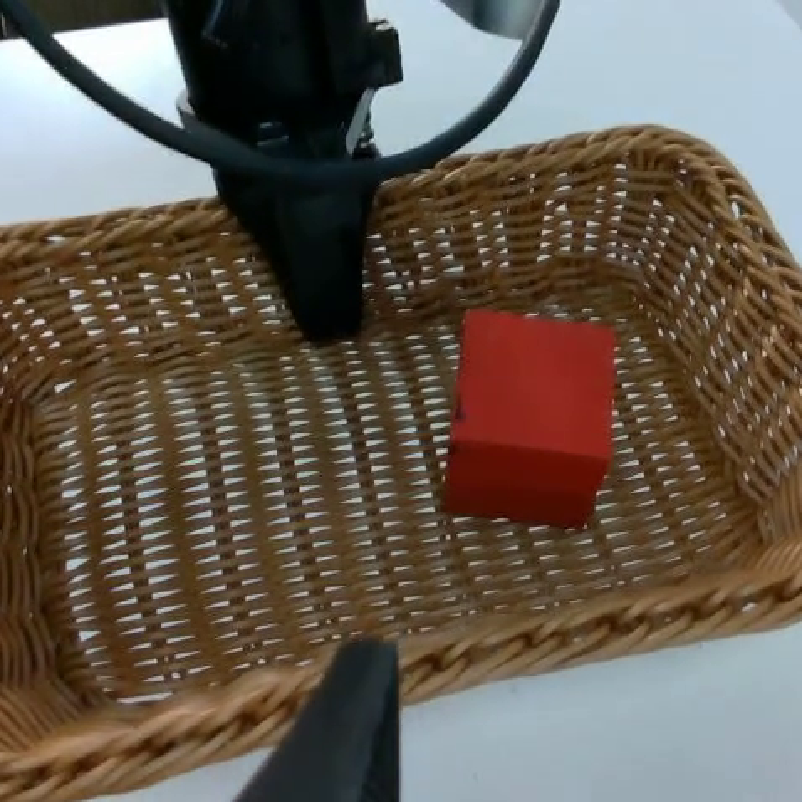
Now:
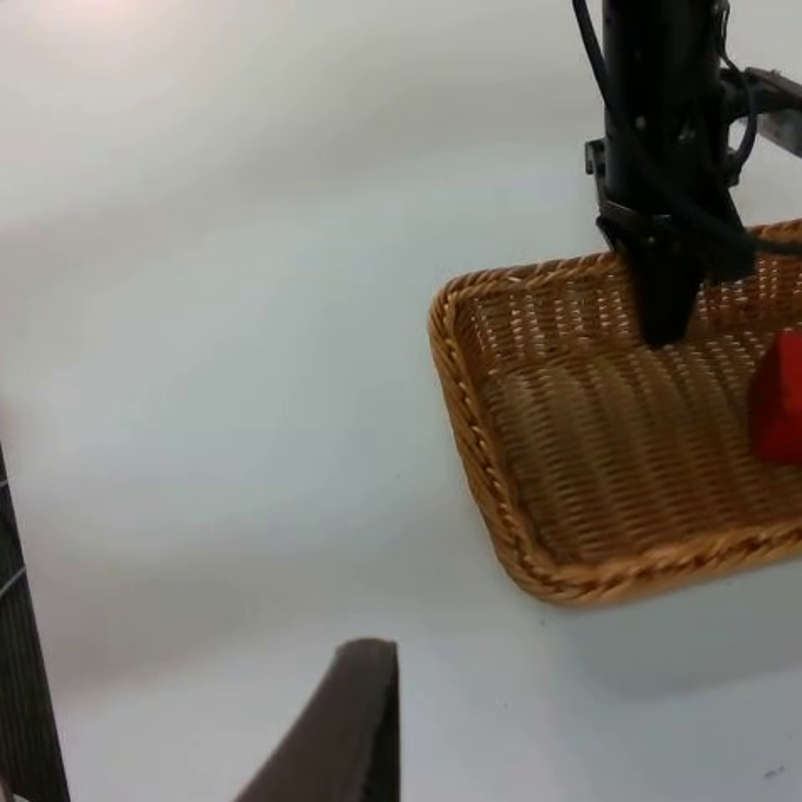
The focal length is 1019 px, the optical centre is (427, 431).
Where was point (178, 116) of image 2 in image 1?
[154, 169]
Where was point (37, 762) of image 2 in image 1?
out of view
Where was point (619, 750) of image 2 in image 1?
out of view
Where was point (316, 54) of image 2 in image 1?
hidden
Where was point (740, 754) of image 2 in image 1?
out of view
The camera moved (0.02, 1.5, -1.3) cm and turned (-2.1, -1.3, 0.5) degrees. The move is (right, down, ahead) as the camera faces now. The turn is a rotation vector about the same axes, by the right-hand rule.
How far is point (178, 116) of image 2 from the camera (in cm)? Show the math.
Match in image 1: (154, 169)
Lens distortion: small
Corrected for the turn = (154, 169) rotated by (2.1, 1.3, -0.5) degrees = (174, 133)
Shift in y = 133 - 116 = 17 px
Pixels from centre = 133 - 431 = -298 px
Depth = (focal length × move down - pixels from centre × move ahead) / shift = (1019 × 1.5 - (-298) × (-1.3)) / 17 = (1528.5 - 387.4) / 17 = 1141.1 / 17 = 67.1 cm
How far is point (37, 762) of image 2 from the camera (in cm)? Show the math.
Match in image 1: out of view, so can't triangulate
Estimated depth ≈ 119.4 cm
